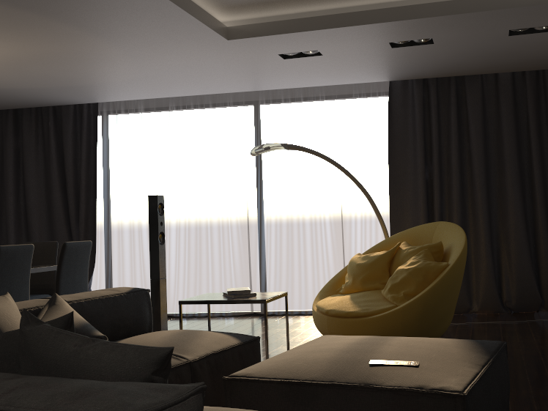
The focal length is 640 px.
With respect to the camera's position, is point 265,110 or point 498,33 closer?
point 498,33

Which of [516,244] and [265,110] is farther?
[265,110]

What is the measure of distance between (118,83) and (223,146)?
5.02ft

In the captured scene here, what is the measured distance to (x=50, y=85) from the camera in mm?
6567

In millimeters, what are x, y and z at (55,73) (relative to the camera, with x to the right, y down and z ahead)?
(-1995, -1213, 6091)

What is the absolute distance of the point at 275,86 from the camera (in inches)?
268

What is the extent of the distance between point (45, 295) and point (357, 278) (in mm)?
2862

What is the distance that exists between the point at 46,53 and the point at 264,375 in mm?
3763

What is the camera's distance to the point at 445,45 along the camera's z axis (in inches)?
211

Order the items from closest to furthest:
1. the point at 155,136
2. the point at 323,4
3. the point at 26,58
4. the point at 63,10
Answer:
the point at 63,10 → the point at 323,4 → the point at 26,58 → the point at 155,136

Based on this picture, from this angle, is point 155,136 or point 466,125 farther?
point 155,136

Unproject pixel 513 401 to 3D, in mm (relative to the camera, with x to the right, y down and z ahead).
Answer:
(1322, 1084, 3491)

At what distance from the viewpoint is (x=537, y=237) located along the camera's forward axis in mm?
6506

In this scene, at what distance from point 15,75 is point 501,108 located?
15.6 ft

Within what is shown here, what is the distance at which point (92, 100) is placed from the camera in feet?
24.1

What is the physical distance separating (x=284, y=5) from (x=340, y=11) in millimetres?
440

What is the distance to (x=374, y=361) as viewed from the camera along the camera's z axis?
272 cm

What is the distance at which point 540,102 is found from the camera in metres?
6.49

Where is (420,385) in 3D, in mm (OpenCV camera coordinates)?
(559, 690, 2442)

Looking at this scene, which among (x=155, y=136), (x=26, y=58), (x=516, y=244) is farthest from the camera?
(x=155, y=136)

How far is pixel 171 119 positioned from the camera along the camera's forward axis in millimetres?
7729

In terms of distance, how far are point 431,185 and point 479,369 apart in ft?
14.1

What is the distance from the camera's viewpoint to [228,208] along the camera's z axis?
24.9 ft
